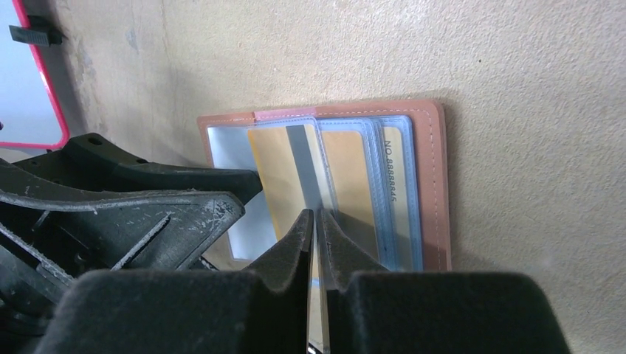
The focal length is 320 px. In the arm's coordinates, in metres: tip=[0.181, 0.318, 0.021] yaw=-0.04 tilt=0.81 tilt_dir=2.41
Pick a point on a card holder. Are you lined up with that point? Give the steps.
Card holder: at (351, 136)
Spot straight below the gripper: (335, 202)
Error right in the picture ≈ 0.014 m
Error up in the picture ≈ 0.040 m
Picture right, in the arm's axes = (cos(yaw), sin(yaw)) = (cos(-0.04), sin(-0.04)) = (0.999, -0.040)
Picture up, in the arm's axes = (-sin(yaw), cos(yaw)) = (0.040, 0.999)
Move = error right × picture right + error up × picture up = 0.014 × (0.999, -0.040) + 0.040 × (0.040, 0.999) = (0.016, 0.039) m
New position = tip + move = (0.181, 0.318) + (0.016, 0.039) = (0.197, 0.357) m
Length of the move = √(0.016² + 0.039²) = 0.042 m
Lined up (within 0.02 m)? 0.042 ≥ 0.02, so no
